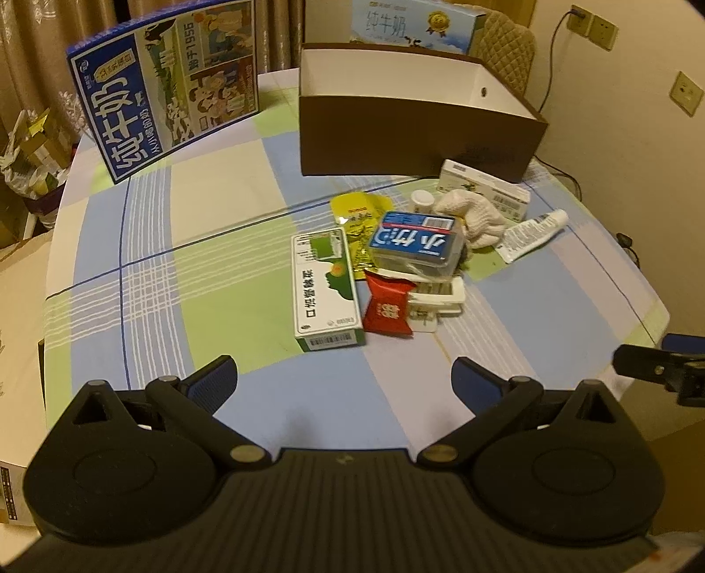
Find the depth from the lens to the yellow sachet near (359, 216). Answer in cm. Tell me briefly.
Estimated at 35.3 cm.
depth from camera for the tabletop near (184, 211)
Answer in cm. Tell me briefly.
About 37.5 cm.
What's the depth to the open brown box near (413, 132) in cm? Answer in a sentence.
It's 37.4 cm away.
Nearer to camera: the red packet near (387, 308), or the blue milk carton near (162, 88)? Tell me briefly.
The red packet.
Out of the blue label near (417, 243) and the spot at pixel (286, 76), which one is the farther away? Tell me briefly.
The spot at pixel (286, 76).
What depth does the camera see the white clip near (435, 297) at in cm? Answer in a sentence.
The depth is 29.2 cm.
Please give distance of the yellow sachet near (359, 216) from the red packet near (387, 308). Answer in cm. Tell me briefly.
~12.6 cm
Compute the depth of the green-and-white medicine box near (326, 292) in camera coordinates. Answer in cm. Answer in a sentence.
It's about 28.2 cm away.
